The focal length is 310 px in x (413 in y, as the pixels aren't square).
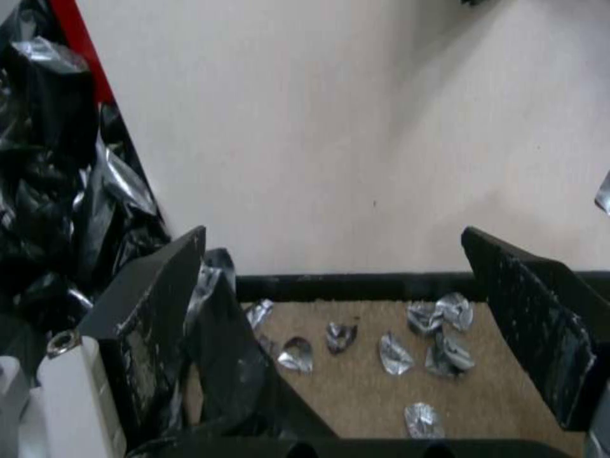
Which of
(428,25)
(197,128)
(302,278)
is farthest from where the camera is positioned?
(302,278)

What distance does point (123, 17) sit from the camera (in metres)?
0.379

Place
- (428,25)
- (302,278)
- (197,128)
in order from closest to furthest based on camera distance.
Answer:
(428,25), (197,128), (302,278)

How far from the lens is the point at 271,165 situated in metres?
0.461

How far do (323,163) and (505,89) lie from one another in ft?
0.772

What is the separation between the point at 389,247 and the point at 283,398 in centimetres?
24.6

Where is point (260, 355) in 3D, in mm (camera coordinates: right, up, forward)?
(-75, -155, 504)

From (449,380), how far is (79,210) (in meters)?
0.635

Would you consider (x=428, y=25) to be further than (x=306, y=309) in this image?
No

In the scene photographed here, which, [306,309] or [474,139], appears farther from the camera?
[306,309]

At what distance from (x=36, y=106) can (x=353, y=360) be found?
63.6 centimetres

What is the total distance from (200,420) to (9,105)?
0.511m

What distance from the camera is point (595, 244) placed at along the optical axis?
466 mm

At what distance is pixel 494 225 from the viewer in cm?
47.1

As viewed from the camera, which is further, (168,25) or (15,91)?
(15,91)

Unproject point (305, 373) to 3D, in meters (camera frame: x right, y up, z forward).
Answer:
(0.000, -0.179, 0.511)

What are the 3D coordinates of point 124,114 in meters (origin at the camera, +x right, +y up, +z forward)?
(-0.263, 0.124, 0.445)

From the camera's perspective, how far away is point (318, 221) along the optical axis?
50.5 cm

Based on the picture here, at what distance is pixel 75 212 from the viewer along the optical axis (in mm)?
524

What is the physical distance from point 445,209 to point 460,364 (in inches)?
7.16

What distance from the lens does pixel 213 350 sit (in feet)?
1.641

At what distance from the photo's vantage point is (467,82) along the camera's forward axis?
37.1 centimetres

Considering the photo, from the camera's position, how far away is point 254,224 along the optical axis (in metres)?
0.523
